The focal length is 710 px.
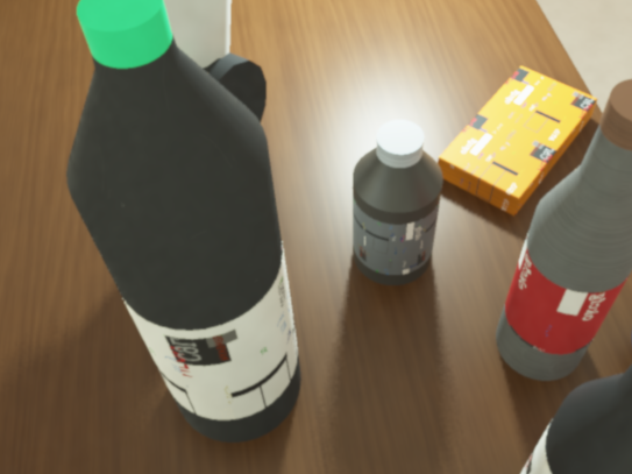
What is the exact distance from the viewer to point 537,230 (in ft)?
1.29

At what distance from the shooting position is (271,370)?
415 millimetres

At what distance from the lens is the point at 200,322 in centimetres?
34.0

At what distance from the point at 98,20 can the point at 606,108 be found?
0.734 ft

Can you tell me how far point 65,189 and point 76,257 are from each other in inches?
2.98

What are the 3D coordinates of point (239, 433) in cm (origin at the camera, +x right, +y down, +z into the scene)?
(-5.0, 12.7, 46.0)

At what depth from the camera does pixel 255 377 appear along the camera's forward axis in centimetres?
40.6

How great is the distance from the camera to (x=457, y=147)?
1.920 feet

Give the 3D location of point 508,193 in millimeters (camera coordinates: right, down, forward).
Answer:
(150, -34, 556)

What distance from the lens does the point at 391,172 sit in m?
0.46

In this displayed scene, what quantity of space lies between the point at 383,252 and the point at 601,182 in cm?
18.6

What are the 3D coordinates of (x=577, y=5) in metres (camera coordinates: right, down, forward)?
(0.786, -0.695, 2.118)

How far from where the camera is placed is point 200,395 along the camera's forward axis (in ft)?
1.35

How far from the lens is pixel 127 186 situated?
0.28 meters

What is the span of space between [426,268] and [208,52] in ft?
0.76

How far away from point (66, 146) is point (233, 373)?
344 mm

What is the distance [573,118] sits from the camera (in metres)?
0.60
